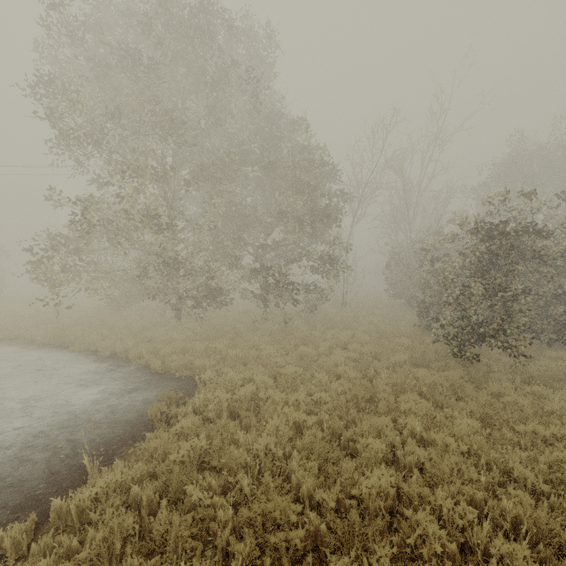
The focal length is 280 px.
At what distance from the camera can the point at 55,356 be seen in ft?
36.8

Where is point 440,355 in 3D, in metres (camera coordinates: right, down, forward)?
(5.99, 2.77, 10.74)

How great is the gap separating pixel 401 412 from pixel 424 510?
11.4 ft

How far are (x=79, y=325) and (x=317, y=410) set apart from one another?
13.2 m

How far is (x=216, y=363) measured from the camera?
9523mm

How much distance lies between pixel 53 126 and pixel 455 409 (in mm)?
14870

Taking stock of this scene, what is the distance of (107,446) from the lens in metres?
5.77

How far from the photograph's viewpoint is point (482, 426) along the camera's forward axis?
6.40 metres

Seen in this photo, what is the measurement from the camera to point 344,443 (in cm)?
579

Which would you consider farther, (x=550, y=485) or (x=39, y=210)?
(x=39, y=210)

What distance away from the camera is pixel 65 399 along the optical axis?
7.88 meters

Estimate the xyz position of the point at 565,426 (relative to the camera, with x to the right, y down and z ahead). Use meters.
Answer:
(5.59, 2.84, 5.60)

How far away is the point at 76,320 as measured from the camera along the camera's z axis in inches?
632

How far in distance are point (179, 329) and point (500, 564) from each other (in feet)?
44.7

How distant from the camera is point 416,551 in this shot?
3.56 meters

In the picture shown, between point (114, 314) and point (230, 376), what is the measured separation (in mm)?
13158

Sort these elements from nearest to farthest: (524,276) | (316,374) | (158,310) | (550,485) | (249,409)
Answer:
(550,485)
(249,409)
(316,374)
(524,276)
(158,310)

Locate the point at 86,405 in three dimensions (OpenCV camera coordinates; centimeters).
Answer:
(-522, 325, 751)

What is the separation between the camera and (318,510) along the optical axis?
4.30m

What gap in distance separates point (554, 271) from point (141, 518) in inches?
583

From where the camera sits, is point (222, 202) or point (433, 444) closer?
point (433, 444)

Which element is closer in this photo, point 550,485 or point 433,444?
point 550,485

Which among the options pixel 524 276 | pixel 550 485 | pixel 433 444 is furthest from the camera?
pixel 524 276
